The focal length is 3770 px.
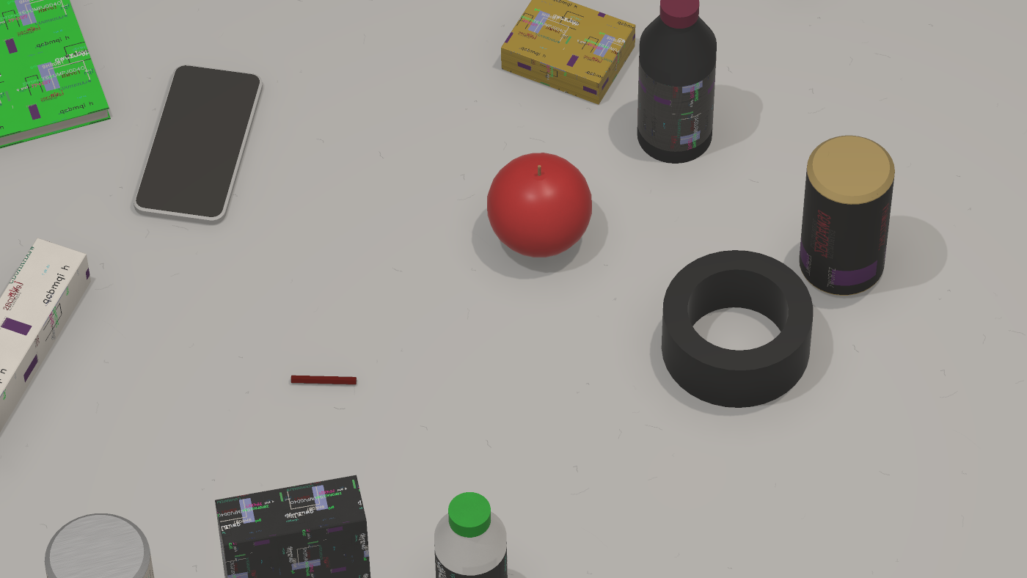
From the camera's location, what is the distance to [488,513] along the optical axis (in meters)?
2.656

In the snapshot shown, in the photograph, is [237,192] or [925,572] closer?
[925,572]

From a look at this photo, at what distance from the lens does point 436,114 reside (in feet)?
9.915

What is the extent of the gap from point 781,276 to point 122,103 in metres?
0.563

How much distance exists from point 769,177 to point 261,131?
40.6cm

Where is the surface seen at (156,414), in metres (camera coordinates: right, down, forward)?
(-0.269, 0.095, 2.847)

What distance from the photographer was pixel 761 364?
110.65 inches

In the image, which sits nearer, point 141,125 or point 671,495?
point 671,495

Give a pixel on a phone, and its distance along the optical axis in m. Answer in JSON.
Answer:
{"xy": [198, 144], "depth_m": 2.995}

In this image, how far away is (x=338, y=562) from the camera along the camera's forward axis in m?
2.616

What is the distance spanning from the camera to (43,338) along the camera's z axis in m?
2.864

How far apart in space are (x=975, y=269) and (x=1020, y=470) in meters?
0.190

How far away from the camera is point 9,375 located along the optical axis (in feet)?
9.270

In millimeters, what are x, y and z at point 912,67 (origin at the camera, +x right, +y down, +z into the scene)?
(322, -179, 3047)

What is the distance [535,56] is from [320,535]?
583mm

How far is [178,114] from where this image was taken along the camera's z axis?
3.014 meters

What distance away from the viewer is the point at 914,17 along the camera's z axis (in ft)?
10.104

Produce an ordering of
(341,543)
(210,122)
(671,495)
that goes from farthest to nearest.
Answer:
(210,122)
(671,495)
(341,543)
